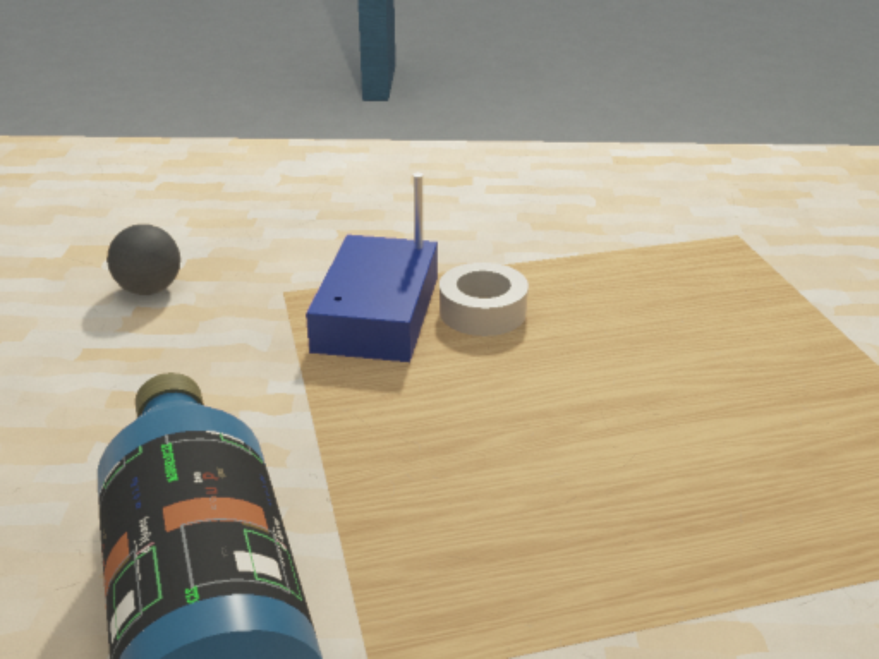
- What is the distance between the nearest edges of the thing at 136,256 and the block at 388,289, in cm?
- 9 centimetres.
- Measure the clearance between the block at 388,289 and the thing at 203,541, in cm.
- 9 centimetres.
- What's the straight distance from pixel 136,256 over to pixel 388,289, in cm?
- 15 centimetres.
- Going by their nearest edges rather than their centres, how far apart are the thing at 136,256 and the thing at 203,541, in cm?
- 14 centimetres.
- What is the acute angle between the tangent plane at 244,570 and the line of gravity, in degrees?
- 66 degrees.
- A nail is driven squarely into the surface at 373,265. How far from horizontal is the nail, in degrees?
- 90 degrees.
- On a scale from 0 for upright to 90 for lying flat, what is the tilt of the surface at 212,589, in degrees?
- 86 degrees.
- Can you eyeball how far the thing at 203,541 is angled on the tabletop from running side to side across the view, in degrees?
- 71 degrees.
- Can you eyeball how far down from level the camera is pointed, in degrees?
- 33 degrees.
